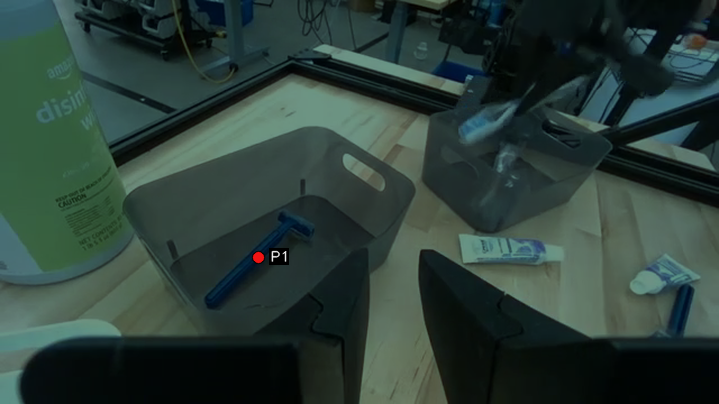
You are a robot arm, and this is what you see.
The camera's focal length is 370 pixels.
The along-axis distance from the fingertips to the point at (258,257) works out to eighteen centimetres.
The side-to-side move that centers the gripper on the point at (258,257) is ten centimetres to the left.
